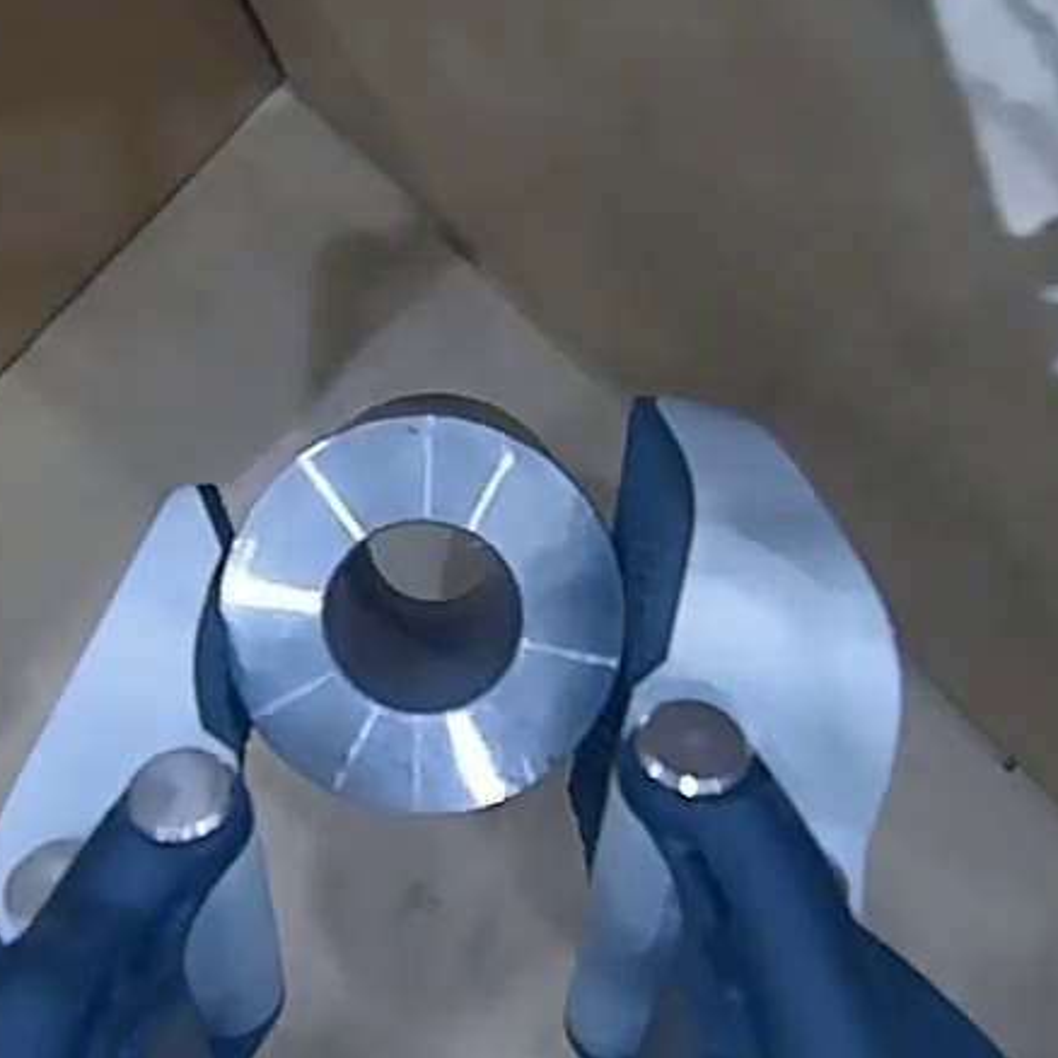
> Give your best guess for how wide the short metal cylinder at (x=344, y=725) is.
It measures about 3.7 centimetres.
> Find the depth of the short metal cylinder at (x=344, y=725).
I'd say 10.8 centimetres.
